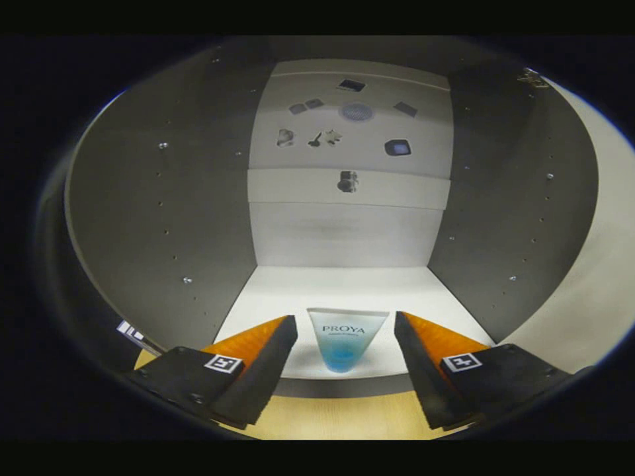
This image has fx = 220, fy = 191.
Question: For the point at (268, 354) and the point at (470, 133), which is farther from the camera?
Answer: Probably the point at (470, 133).

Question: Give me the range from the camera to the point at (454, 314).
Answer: Estimated at 250 mm.

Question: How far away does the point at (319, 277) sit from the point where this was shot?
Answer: About 378 mm.

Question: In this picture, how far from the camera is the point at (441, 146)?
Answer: Depth: 310 mm.

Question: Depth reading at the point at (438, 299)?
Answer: About 293 mm.

